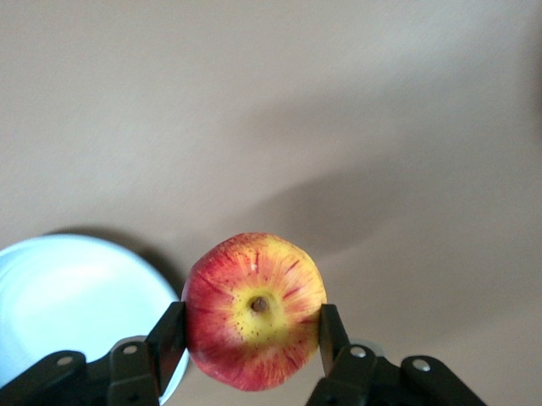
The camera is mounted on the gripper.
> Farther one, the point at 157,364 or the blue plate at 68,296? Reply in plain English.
Of the point at 157,364 and the blue plate at 68,296, the one sitting further away is the blue plate at 68,296.
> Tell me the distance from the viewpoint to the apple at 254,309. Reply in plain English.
The camera is separated from the apple at 254,309 by 142 millimetres.
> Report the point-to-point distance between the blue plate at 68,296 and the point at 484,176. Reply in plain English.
The blue plate at 68,296 and the point at 484,176 sit about 408 millimetres from each other.
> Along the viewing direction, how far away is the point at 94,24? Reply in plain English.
The point at 94,24 appears at a camera distance of 258 millimetres.
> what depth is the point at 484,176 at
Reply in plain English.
The picture puts the point at 484,176 at a depth of 313 millimetres.
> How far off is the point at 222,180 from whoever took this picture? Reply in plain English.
The distance from the camera to the point at 222,180 is 293 millimetres.
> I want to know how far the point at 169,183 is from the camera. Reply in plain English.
The distance between the camera and the point at 169,183 comes out to 289 millimetres.
